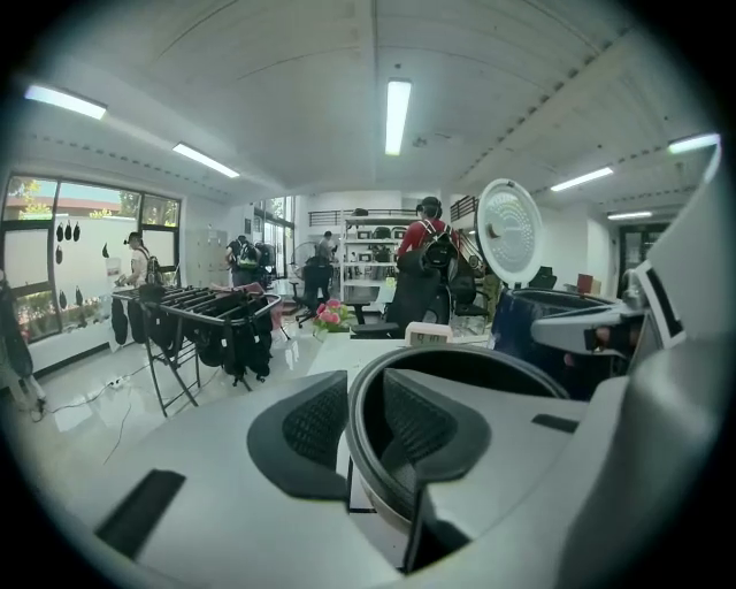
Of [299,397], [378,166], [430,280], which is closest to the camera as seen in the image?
[299,397]

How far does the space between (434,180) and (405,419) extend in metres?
4.228

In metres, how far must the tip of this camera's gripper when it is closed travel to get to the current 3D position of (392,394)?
0.024

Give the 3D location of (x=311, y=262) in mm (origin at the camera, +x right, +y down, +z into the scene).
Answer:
(-839, -400, 2571)

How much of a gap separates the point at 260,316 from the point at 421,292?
0.903 metres

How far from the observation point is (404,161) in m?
2.657

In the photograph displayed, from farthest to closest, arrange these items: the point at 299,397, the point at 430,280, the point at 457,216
the point at 457,216
the point at 430,280
the point at 299,397

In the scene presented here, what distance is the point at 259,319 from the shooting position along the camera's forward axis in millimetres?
696

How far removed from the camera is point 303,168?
108.83 inches

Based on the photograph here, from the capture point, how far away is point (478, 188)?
3192 mm

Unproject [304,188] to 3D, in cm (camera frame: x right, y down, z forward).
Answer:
(-134.1, -219.7, 334.9)

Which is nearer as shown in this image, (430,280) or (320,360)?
(320,360)

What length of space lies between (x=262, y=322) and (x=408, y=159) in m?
3.284

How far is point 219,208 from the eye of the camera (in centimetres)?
309.9

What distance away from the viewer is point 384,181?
3284 mm

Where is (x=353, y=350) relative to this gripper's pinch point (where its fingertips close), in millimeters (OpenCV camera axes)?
(-45, 134, 401)

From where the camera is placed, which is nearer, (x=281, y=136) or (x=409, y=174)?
(x=281, y=136)

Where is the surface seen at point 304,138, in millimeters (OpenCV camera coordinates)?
(-881, -2152, 1939)

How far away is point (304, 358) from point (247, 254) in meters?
2.158

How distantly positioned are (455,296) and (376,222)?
1.953 meters

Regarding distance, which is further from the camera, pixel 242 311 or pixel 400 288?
pixel 400 288

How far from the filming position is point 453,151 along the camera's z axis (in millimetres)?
2201

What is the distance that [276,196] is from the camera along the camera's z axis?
3.387m

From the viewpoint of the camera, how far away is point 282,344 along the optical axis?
2.080 metres

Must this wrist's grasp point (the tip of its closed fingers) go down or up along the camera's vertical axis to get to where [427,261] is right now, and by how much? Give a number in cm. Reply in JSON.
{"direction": "up", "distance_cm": 22.8}

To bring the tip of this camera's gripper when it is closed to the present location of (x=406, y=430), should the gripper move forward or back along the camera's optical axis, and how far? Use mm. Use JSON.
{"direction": "back", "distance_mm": 35}

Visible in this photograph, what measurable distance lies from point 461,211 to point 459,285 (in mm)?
4679
